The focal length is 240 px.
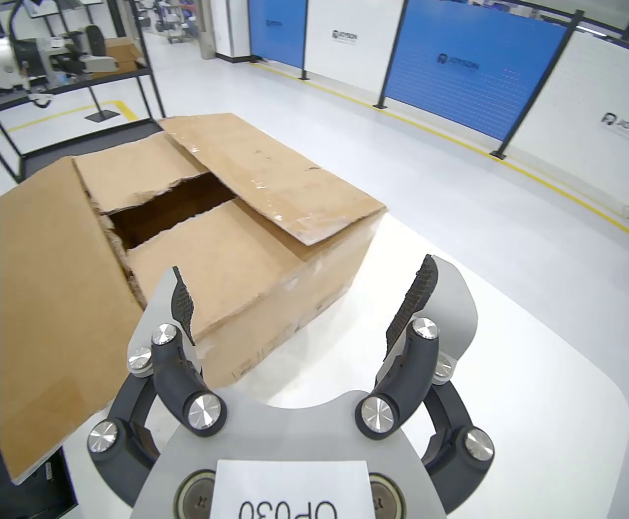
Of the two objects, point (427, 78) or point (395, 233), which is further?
point (427, 78)

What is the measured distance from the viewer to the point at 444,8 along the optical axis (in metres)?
1.883

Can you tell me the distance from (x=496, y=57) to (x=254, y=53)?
12.088ft

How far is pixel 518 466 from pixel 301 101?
3.178m

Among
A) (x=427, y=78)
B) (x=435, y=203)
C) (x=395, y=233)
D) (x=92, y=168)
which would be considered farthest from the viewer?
(x=427, y=78)

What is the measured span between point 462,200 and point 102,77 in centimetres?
218.2

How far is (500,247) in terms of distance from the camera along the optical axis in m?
1.342

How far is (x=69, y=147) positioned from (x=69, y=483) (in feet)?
5.309

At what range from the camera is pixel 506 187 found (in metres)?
1.770

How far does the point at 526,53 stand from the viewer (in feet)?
5.347

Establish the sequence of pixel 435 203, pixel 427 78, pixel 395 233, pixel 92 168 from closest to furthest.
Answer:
pixel 92 168 < pixel 395 233 < pixel 435 203 < pixel 427 78

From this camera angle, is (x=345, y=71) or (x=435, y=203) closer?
(x=435, y=203)

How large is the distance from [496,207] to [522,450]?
1862 millimetres

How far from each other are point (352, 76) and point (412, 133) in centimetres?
130.6

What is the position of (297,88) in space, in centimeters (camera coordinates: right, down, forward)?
(-3.2, -216.2, 302.3)

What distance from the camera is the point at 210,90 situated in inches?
109.40

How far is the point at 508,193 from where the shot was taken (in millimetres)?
1720

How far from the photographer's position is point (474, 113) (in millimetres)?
2140

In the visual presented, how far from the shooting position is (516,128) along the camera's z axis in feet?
6.378

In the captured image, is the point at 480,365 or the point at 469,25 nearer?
the point at 480,365

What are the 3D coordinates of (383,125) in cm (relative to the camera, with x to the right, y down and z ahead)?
(86.3, -132.3, 237.4)

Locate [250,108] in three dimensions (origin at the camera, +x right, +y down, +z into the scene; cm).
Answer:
(-52.2, -155.1, 248.9)

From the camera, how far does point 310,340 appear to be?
0.319 m
